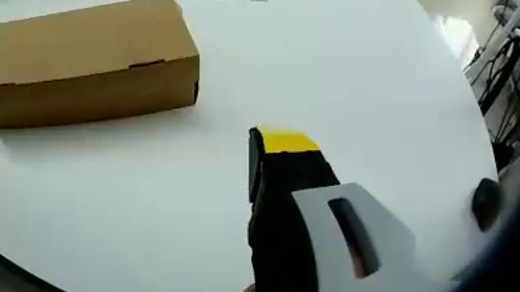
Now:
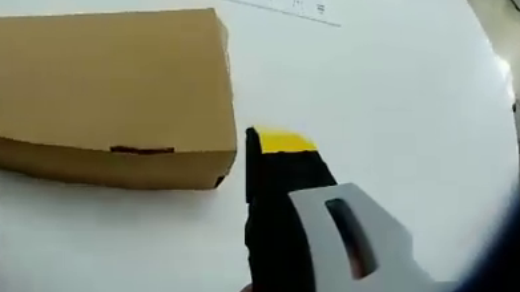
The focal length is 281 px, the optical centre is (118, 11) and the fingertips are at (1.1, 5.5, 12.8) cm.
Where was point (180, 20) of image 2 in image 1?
[146, 4]
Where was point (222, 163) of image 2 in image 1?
[193, 72]
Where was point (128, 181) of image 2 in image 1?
[127, 108]
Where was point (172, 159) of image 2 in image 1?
[162, 71]
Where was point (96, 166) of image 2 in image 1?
[111, 94]
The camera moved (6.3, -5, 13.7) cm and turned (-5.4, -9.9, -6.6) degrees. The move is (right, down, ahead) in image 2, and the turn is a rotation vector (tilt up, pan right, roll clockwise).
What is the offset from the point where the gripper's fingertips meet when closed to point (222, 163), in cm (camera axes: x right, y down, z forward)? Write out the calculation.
Match in image 1: (193, 72)
Lens distortion: too large to triangulate
Depth ≈ 15.7 cm
Right of the camera ≈ 6.9 cm
Down from the camera ≈ 10.2 cm
Offset = (right, down, depth) - fingertips = (6.9, 10.2, 15.7) - (1.1, 5.5, 12.8) = (5.8, 4.7, 2.9) cm
Between the fingers? no
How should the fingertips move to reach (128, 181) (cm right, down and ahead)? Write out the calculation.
Match in image 1: (127, 108)
Lens distortion: too large to triangulate
Depth ≈ 19.9 cm
Right of the camera ≈ 0.8 cm
Down from the camera ≈ 13.9 cm
Offset = (right, down, depth) - fingertips = (0.8, 13.9, 19.9) - (1.1, 5.5, 12.8) = (-0.3, 8.4, 7.1) cm
Between the fingers? no
